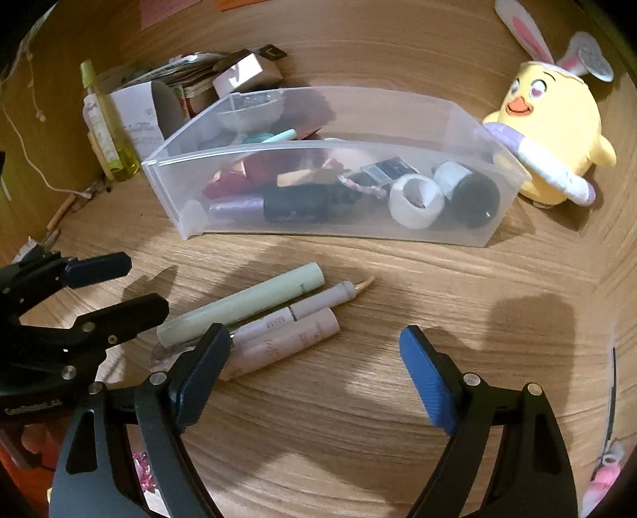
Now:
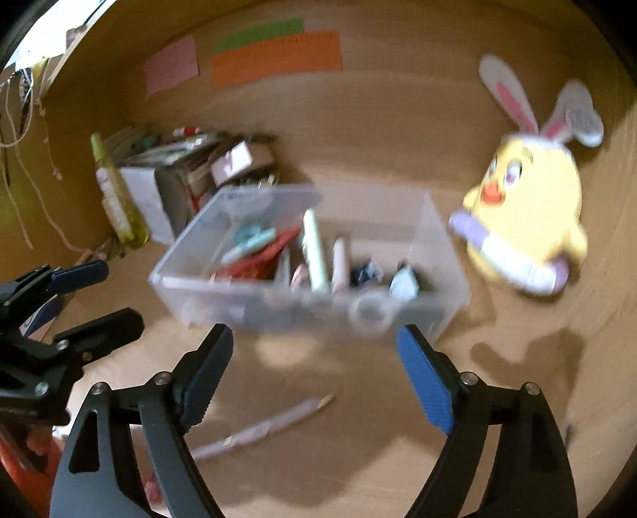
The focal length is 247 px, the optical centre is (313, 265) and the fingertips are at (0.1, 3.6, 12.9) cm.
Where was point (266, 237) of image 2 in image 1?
[278, 137]
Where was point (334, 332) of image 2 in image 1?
[371, 225]
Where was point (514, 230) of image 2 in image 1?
[546, 137]
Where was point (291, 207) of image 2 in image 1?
[307, 110]
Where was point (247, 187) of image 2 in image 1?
[255, 94]
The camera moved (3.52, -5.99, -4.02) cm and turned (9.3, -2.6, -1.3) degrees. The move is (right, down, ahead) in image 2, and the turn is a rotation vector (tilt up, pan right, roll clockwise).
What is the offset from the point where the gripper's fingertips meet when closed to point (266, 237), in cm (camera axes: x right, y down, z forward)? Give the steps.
In image 1: (278, 137)
Lens distortion: too large to triangulate
Depth ≈ 28.0 cm
Right of the camera = (x - centre x) × depth / focal length = (266 - 313) × 28.0 / 247 = -5.3 cm
Down from the camera = (y - centre y) × depth / focal length = (237 - 265) × 28.0 / 247 = -3.2 cm
Offset = (right, down, depth) - fingertips = (-5.3, -3.2, 28.0) - (0.1, 3.6, 12.9) = (-5.4, -6.8, 15.1) cm
If I closed now, would that point be between the fingertips? no
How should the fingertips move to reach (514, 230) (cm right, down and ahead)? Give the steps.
In image 1: (546, 137)
Lens distortion: too large to triangulate
Depth ≈ 17.1 cm
Right of the camera ≈ 18.7 cm
Down from the camera ≈ -3.2 cm
Offset = (right, down, depth) - fingertips = (18.7, -3.2, 17.1) - (0.1, 3.6, 12.9) = (18.6, -6.8, 4.2) cm
If I closed now, would that point be between the fingertips? no
